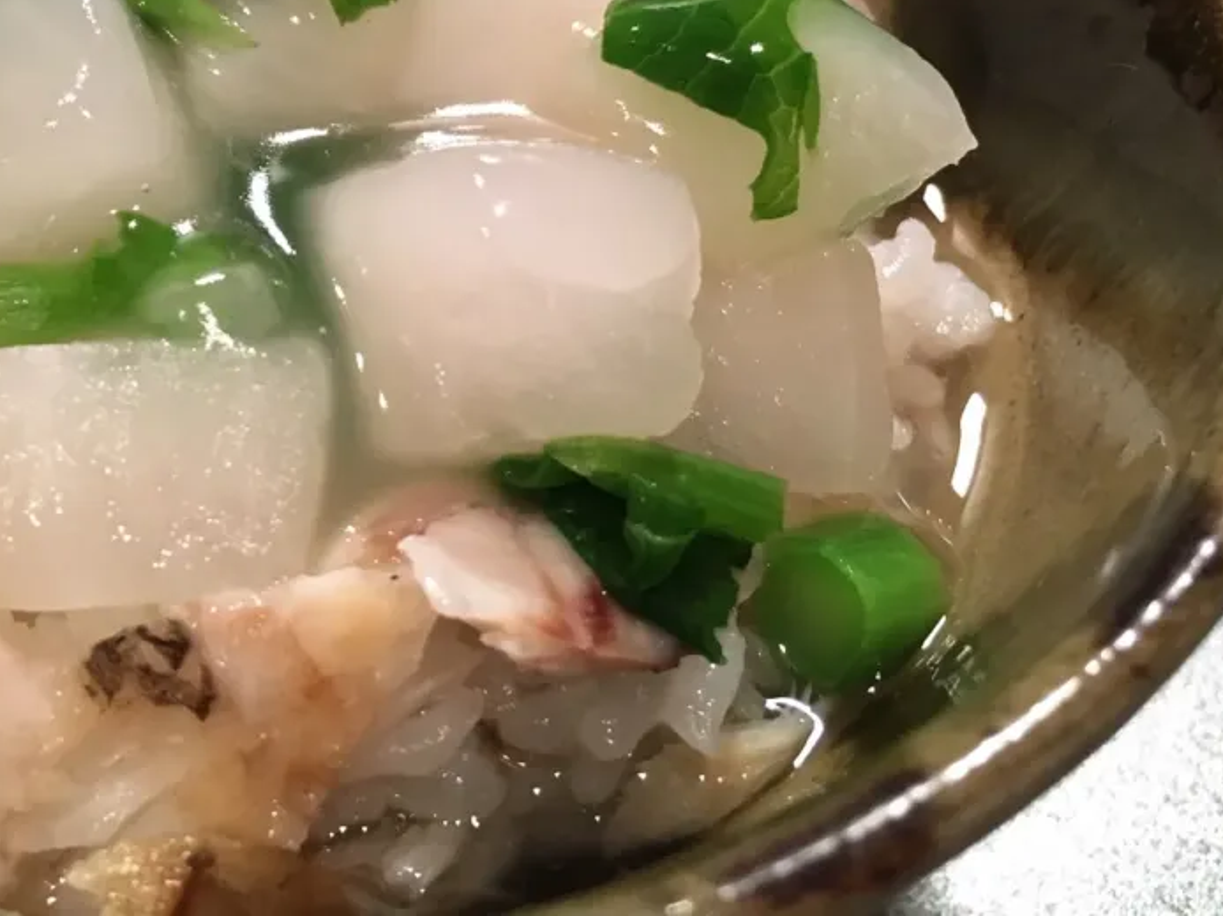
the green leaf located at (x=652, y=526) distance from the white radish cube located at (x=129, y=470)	2.6 centimeters.
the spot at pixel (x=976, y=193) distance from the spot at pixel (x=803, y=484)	3.1 centimeters.
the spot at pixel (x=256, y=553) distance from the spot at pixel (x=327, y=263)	1.7 centimeters.
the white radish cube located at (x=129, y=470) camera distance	14.1 centimeters.
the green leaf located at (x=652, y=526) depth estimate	14.2 centimeters.
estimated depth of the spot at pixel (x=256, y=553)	14.2 centimeters.
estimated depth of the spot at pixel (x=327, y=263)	15.2 centimeters.
